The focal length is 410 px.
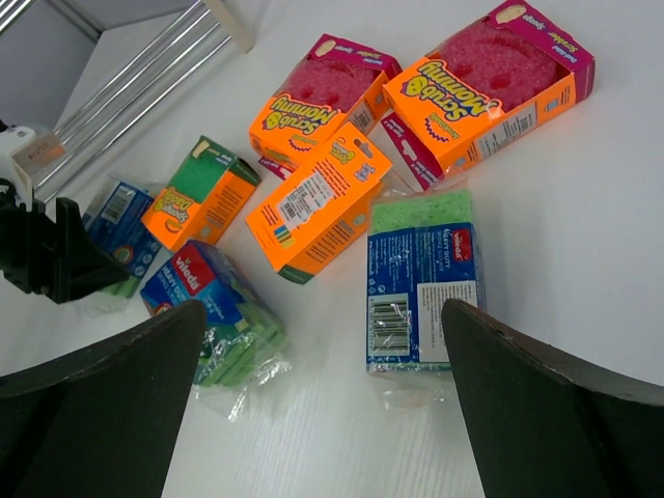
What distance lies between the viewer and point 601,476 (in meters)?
0.063

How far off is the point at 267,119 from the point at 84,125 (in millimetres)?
419

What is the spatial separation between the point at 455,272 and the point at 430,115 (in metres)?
0.148

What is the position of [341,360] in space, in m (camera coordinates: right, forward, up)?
(0.008, 0.337, -0.090)

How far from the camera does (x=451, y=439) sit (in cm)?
28.2

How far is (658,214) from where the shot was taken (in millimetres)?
277

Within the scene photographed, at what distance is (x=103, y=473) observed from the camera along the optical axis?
0.282 feet

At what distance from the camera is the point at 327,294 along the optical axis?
36.6cm

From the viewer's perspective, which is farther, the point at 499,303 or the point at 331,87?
the point at 331,87

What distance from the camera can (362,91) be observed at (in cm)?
38.1

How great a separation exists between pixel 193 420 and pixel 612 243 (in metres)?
0.378

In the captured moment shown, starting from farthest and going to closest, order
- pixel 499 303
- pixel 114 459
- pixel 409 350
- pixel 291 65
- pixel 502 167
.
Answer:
pixel 291 65 > pixel 502 167 > pixel 499 303 > pixel 409 350 > pixel 114 459

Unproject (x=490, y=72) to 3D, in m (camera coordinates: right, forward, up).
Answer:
(0.129, 0.328, 0.147)

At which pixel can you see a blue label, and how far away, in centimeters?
[420, 285], 26.3 centimeters

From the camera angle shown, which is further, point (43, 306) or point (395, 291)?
point (43, 306)

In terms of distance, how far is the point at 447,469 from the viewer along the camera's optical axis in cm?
27.6

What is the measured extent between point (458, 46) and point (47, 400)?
0.382 meters

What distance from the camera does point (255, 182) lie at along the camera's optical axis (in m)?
0.443
